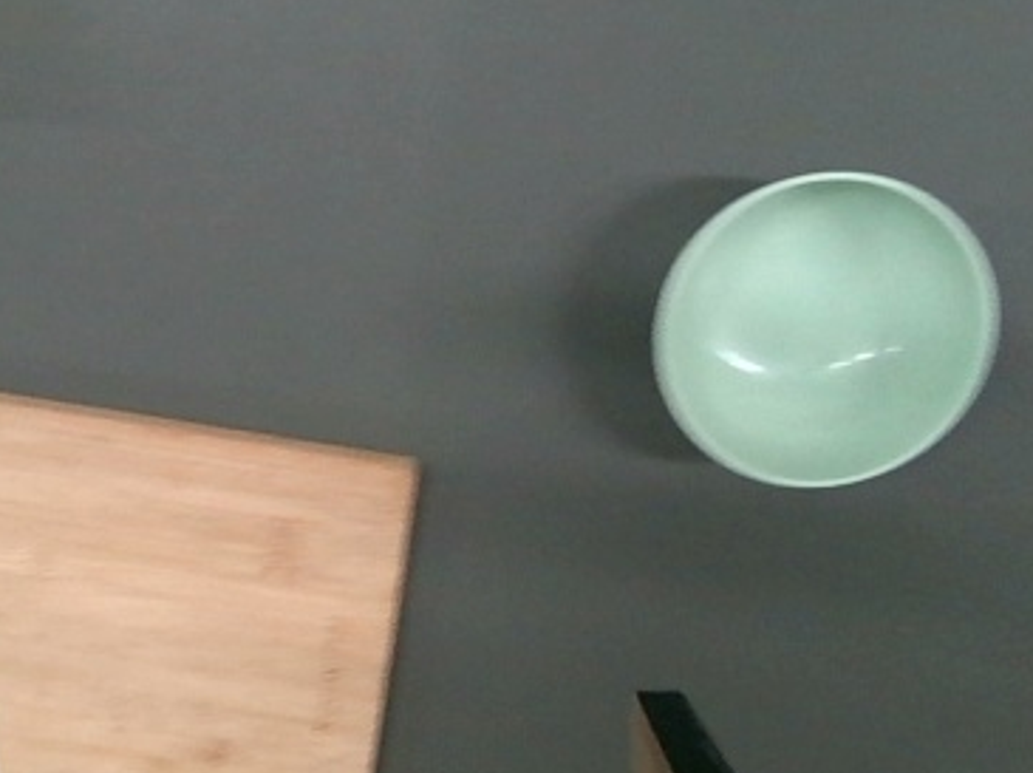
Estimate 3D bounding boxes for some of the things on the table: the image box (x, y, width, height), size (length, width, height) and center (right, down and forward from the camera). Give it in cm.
1. light green bowl: [654, 173, 345, 314], [13.6, 12.4, 5.1], [12.8, -2.6, 49.6] cm

